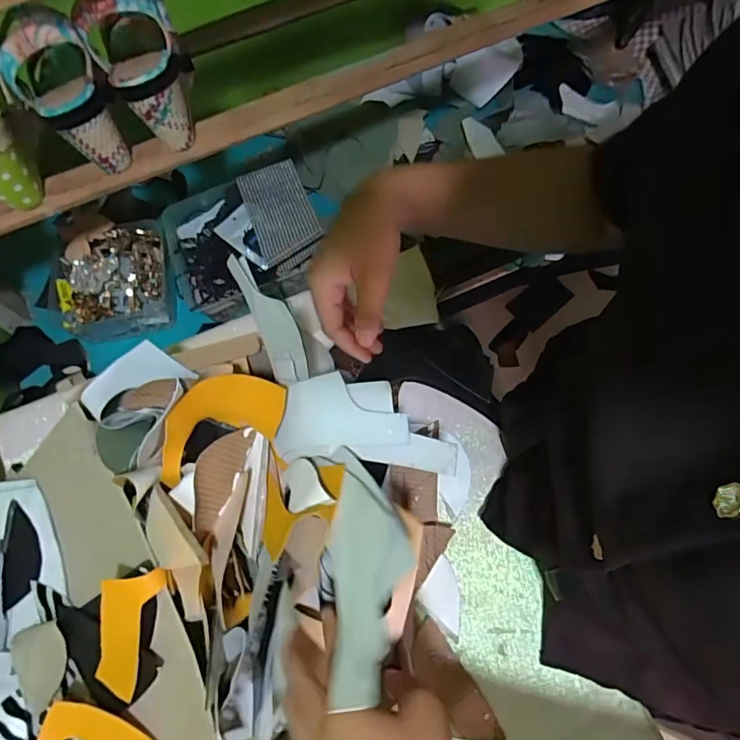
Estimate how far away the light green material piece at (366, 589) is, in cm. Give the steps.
Opposite edges: (386, 498), (331, 713)
Physical span ~ 14.3 cm
Span in the image = sqrt((386 - 331)**2 + (713 - 498)**2) = 222 px
Focal length ~ 500 px
Distance = focal length * physical span / span in the image = 500 * 14.3 / 222 = 32.2 cm
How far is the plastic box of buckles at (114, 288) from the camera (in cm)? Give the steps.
Opposite edges: (55, 297), (170, 271)
Physical span ~ 17.2 cm
Span in the image = sqrt((170 - 55)**2 + (297 - 271)**2) = 118 px
Distance = focal length * physical span / span in the image = 500 * 17.2 / 118 = 72.9 cm
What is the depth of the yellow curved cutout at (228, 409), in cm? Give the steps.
Opposite edges: (162, 449), (287, 389)
Physical span ~ 11.6 cm
Span in the image = sqrt((287 - 162)**2 + (449 - 389)**2) = 139 px
Distance = focal length * physical span / span in the image = 500 * 11.6 / 139 = 41.7 cm
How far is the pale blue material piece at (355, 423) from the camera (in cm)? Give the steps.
Opposite edges: (276, 434), (457, 450)
Physical span ~ 15.2 cm
Span in the image = sqrt((457 - 276)**2 + (450 - 434)**2) = 182 px
Distance = focal length * physical span / span in the image = 500 * 15.2 / 182 = 41.8 cm
